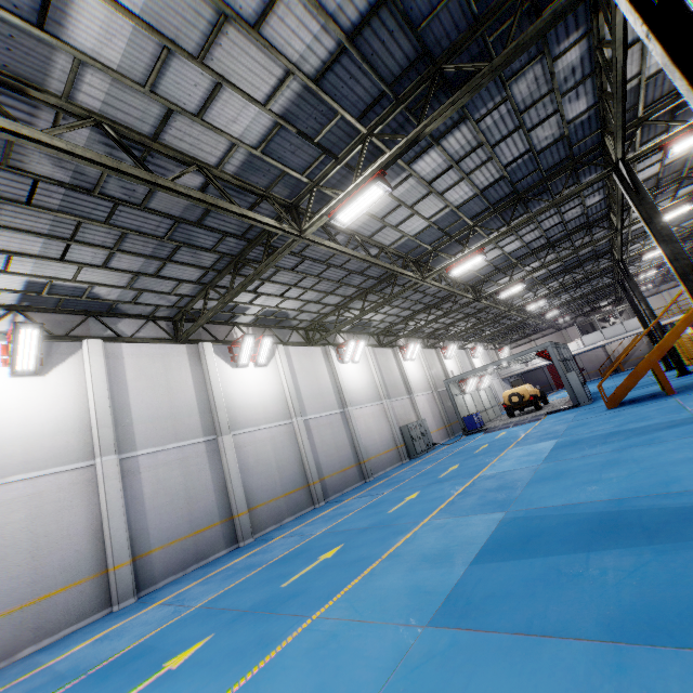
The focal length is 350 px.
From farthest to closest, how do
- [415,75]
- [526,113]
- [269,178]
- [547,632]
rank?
[526,113] > [269,178] > [415,75] > [547,632]

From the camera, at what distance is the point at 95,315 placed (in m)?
12.0

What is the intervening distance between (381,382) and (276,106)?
18420 mm

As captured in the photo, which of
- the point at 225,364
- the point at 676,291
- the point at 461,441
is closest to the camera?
the point at 225,364

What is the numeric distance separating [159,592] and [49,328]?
8.68 metres

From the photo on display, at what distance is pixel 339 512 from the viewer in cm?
1300

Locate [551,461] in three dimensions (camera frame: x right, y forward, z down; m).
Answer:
(6.22, 10.51, 3.50)

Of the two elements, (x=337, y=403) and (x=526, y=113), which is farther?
(x=337, y=403)

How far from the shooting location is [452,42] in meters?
6.96

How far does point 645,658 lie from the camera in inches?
115

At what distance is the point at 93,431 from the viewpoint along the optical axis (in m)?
10.6

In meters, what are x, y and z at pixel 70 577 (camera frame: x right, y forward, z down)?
(-7.26, 9.12, 6.09)

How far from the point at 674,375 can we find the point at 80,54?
31899 mm

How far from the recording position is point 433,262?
16.9 meters

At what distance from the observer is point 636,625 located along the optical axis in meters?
3.31

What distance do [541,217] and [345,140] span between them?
1158cm

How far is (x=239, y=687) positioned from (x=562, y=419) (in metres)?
19.5

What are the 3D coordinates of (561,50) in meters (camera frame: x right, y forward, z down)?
(4.89, 7.88, -6.73)

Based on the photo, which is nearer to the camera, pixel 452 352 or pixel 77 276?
pixel 77 276

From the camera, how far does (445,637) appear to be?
13.2 feet

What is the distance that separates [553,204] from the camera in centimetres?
1248

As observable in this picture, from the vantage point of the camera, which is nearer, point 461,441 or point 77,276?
point 77,276

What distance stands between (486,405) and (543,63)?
28.1 m
